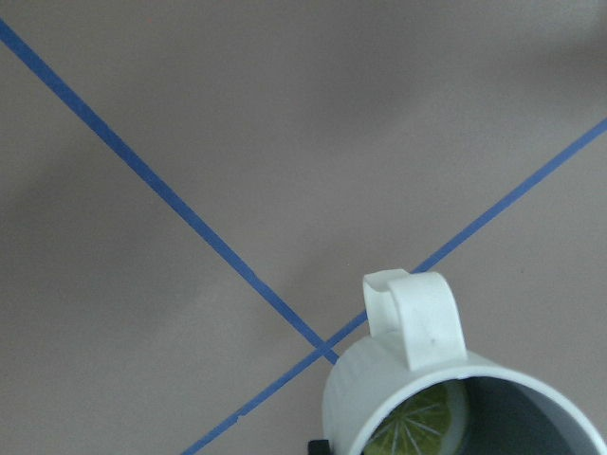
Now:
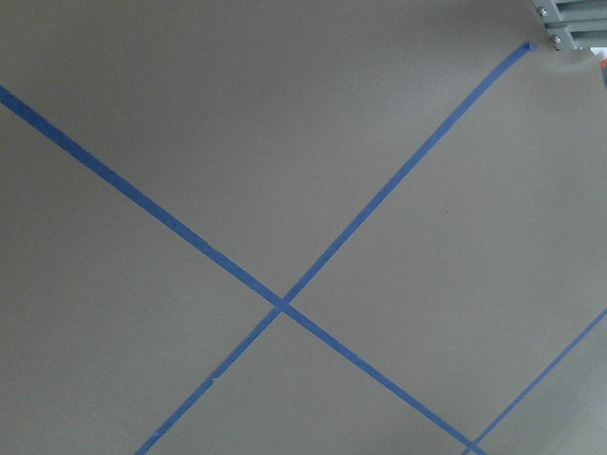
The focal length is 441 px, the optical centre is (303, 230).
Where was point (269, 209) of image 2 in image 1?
[326, 244]
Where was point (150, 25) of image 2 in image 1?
[229, 35]
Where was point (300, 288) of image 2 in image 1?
[346, 334]
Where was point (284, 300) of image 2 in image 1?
[327, 343]
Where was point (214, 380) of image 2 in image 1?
[240, 418]
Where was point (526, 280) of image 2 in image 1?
[601, 359]
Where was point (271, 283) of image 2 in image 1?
[316, 324]
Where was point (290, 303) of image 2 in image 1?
[333, 348]
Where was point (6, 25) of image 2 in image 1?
[81, 21]
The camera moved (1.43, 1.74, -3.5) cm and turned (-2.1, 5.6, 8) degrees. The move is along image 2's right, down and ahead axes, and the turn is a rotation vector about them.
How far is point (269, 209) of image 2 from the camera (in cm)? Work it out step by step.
Match in image 1: (326, 244)
Lens distortion: small
Corrected for the turn = (326, 244) rotated by (2.1, -5.6, -8) degrees = (284, 228)
Shift in y = 228 - 209 = 19 px
Pixels from centre = 228 - 230 = -2 px
Depth = (focal length × move down - pixels from centre × move ahead) / shift = (441 × 1.74 - (-2) × (-3.5)) / 19 = (767.34 - 7) / 19 = 760.34 / 19 = 40.0 cm
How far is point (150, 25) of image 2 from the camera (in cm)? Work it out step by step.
Match in image 1: (229, 35)
Lens distortion: small
Corrected for the turn = (229, 35) rotated by (2.1, -5.6, -8) degrees = (153, 26)
Shift in x = 153 - 150 = 3 px, too small to triangulate
Depth ≈ 32.2 cm
